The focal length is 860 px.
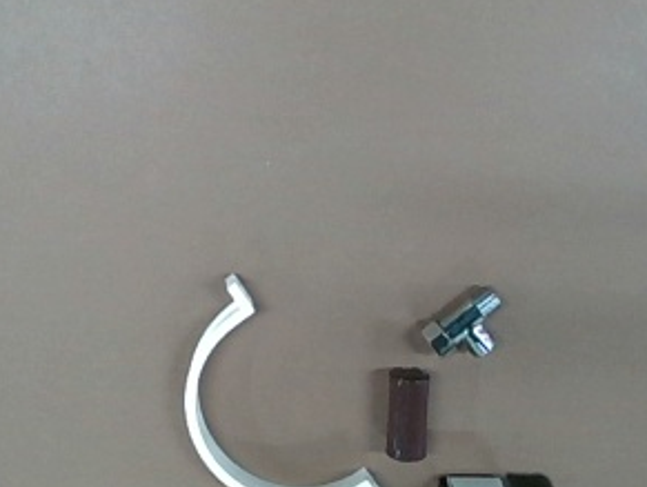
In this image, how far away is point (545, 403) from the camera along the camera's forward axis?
64.5 cm

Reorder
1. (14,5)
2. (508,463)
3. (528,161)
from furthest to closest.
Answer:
(508,463) → (528,161) → (14,5)

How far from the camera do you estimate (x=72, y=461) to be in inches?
24.78

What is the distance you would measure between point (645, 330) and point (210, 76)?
0.365 m

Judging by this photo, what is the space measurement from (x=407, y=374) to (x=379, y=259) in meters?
0.085

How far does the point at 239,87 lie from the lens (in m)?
0.590

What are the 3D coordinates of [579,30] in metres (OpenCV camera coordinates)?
(0.178, -0.149, 0.597)

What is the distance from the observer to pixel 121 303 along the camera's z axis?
24.07 inches

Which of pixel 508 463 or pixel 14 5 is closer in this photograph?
pixel 14 5

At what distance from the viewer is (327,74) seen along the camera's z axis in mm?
592

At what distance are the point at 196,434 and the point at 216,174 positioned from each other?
18.3 cm

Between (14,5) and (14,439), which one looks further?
(14,439)

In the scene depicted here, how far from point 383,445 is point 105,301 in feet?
0.746

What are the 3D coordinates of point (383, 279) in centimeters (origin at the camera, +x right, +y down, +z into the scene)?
(4.3, 2.5, 62.0)

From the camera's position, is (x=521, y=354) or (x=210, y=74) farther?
(x=521, y=354)

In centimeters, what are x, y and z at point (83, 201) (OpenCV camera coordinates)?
(-16.8, -3.0, 59.7)

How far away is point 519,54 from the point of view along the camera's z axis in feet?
1.961

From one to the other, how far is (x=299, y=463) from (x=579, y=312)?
0.762 ft

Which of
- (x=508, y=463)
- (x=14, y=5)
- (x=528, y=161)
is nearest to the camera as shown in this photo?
(x=14, y=5)

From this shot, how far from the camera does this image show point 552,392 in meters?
0.644

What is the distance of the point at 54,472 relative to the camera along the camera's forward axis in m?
0.630

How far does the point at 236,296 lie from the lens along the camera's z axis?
602 mm

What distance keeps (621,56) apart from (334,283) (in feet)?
0.844
